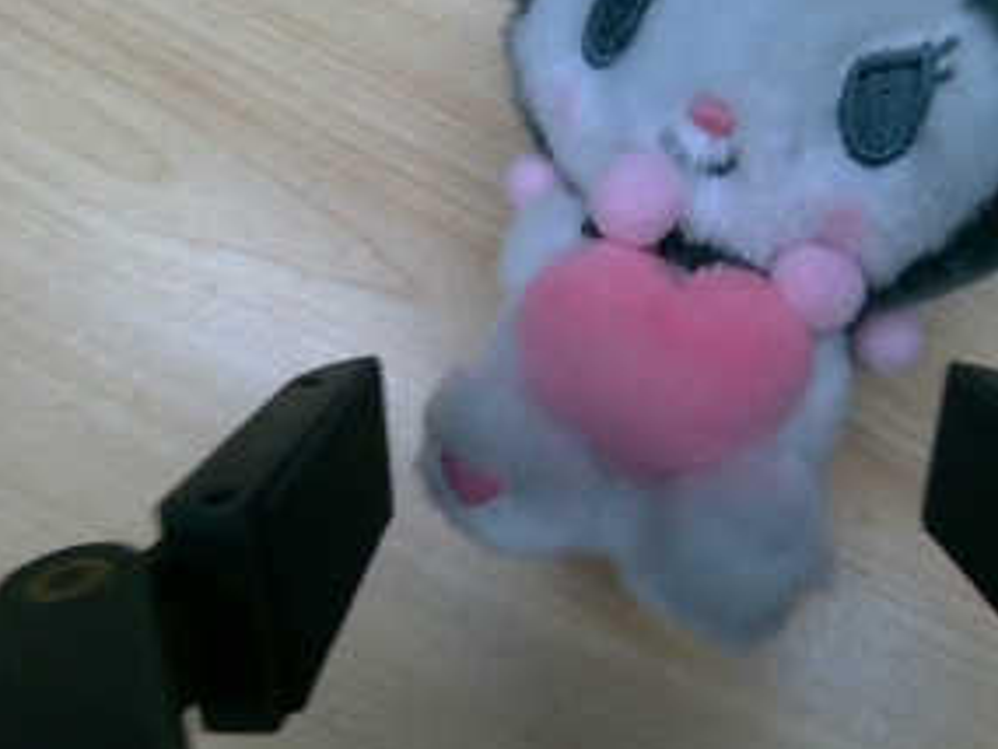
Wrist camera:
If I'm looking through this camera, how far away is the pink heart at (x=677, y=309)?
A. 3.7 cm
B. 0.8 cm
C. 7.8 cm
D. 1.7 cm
C
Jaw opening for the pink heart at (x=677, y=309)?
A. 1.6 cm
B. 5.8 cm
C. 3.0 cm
C
